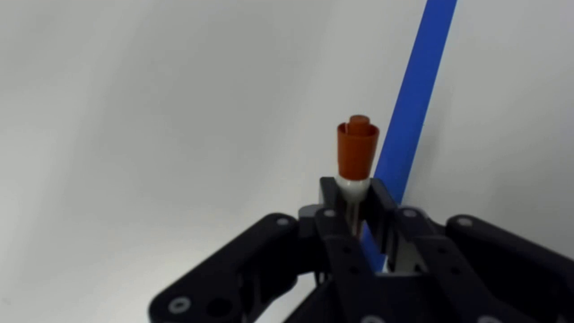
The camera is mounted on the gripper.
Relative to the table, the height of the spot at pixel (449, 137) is 0 millimetres.
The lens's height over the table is 241 millimetres.
